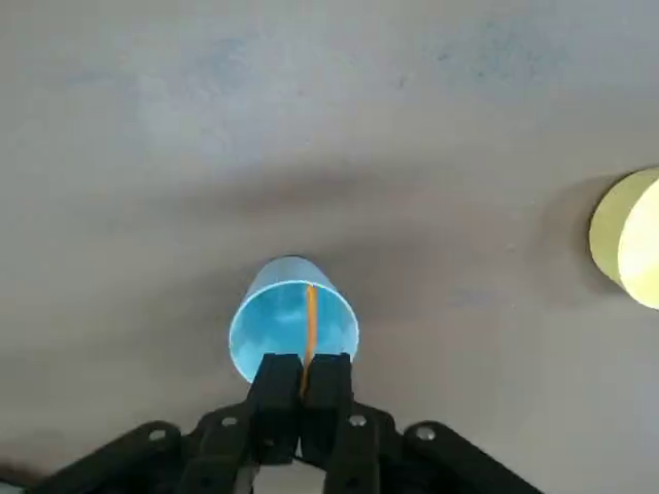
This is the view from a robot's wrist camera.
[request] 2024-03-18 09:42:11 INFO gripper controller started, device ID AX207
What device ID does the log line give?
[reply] AX207
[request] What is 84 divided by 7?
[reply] 12
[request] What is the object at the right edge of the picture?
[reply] It is a yellow cup, partly cut off by the edge.
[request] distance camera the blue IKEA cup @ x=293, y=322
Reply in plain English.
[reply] 31.3 centimetres, roughly.
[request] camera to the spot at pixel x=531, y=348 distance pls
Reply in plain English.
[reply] The camera is 36.5 centimetres from the spot at pixel x=531, y=348.
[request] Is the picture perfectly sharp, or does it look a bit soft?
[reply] The picture looks a bit soft, without much fine detail.
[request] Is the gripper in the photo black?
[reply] Yes, it's black.
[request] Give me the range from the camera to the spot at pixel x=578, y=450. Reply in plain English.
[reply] 41.0 centimetres.
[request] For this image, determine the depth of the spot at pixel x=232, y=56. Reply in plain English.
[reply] I'd say 26.2 centimetres.
